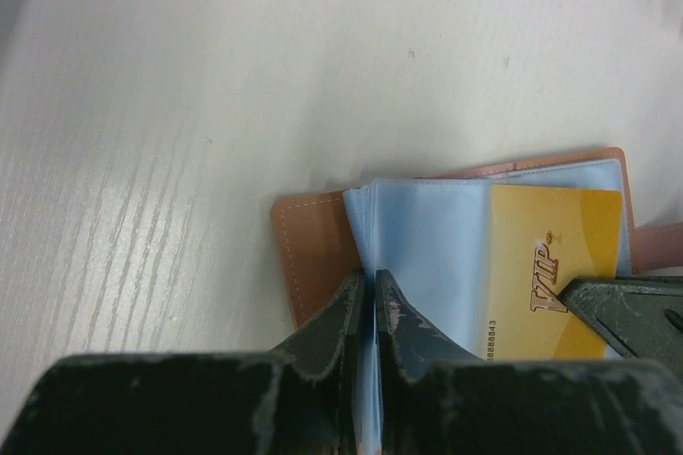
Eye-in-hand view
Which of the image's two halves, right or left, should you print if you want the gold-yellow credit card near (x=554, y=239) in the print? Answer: right
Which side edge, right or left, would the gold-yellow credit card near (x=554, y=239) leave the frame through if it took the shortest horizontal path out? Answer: right
